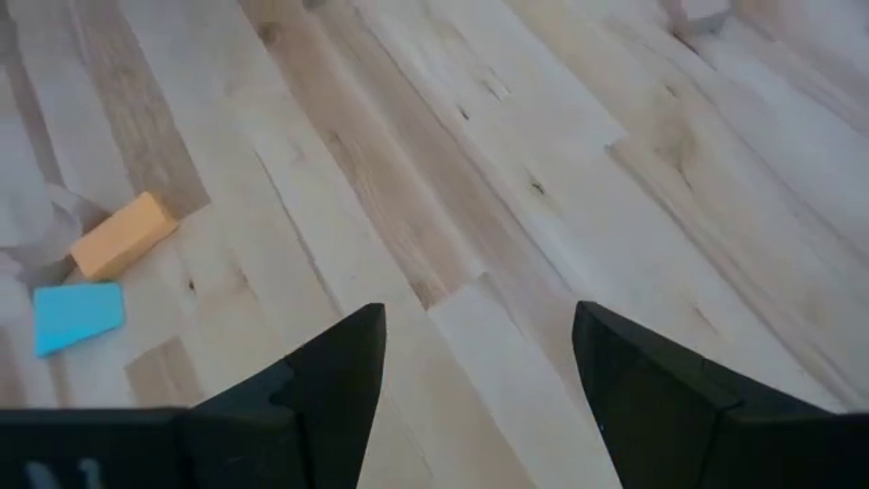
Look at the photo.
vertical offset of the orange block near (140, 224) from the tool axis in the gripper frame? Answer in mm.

down: 30 millimetres

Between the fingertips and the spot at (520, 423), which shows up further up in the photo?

the fingertips

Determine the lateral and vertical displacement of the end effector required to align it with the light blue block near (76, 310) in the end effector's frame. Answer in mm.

left: 234 millimetres / down: 74 millimetres

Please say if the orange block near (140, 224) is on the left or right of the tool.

left

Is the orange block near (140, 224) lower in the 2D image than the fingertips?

no

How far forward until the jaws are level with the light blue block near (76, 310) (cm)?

about 14.1 centimetres

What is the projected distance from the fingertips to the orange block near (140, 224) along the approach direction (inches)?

about 7.0 inches

